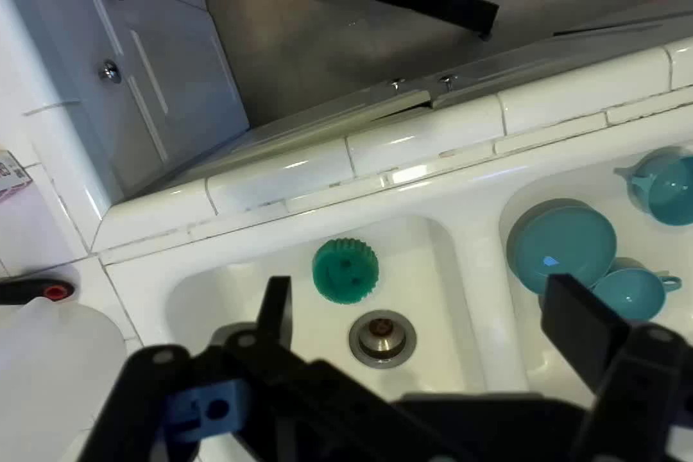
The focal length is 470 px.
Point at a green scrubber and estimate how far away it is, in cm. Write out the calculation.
Location: (344, 273)
Opposite edges: (312, 271), (378, 271)
Span in the image = 378 - 312 = 66 px
Real span ≈ 10.0 cm
Depth = focal length * real span / span in the image = 470 * 10.0 / 66 = 71.2 cm
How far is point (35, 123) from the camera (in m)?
0.48
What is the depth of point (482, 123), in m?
0.46
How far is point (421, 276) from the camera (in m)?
0.74
